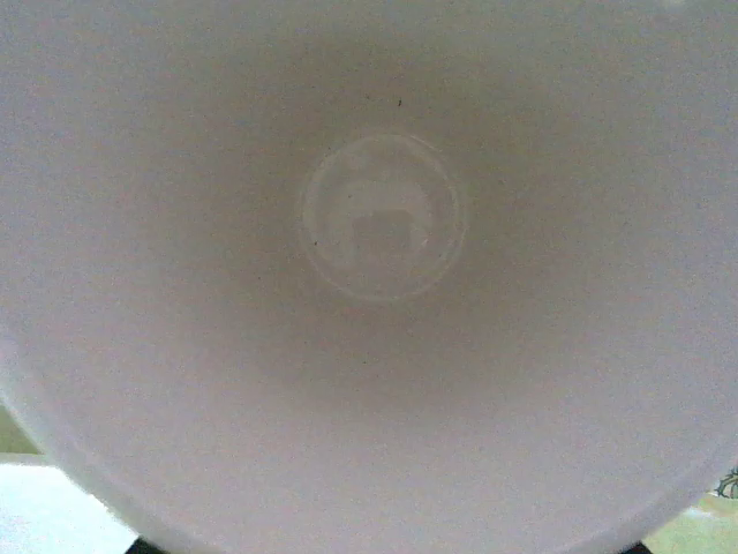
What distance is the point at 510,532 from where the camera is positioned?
5.7 cm

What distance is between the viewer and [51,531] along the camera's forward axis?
6.10 inches

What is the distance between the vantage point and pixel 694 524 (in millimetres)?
182

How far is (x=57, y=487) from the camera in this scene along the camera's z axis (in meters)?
0.153

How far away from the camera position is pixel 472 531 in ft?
0.189
